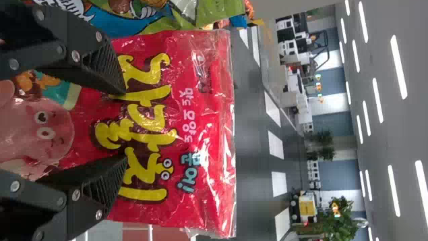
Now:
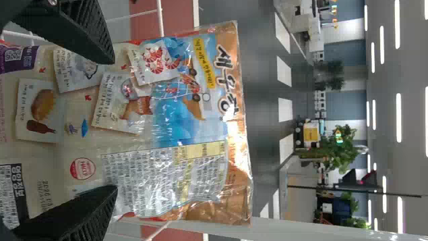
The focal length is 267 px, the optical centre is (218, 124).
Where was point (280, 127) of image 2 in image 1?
[275, 203]
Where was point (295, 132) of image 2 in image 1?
[291, 206]
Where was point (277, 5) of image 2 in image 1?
[266, 84]
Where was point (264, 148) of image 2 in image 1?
[260, 226]
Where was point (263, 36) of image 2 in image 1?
[254, 112]
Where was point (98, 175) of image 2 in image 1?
out of view
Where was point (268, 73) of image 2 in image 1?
[260, 148]
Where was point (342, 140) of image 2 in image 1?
[339, 214]
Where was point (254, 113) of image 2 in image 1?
[248, 187]
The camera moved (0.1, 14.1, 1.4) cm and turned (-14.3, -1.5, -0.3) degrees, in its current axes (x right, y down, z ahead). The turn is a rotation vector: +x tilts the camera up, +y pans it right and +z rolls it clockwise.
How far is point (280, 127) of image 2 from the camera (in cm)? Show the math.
In image 1: (275, 203)
Lens distortion: small
Without the rotation = (275, 203) rotated by (14.3, 1.5, 0.3) degrees = (280, 135)
Parallax in y = 135 - 127 = 8 px, too small to triangulate
Estimated depth ≈ 579.5 cm
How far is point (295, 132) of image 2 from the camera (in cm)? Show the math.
In image 1: (291, 206)
Lens distortion: small
Without the rotation = (291, 206) rotated by (14.3, 1.5, 0.3) degrees = (295, 138)
Parallax in y = 138 - 132 = 6 px, too small to triangulate
Estimated depth ≈ 713.8 cm
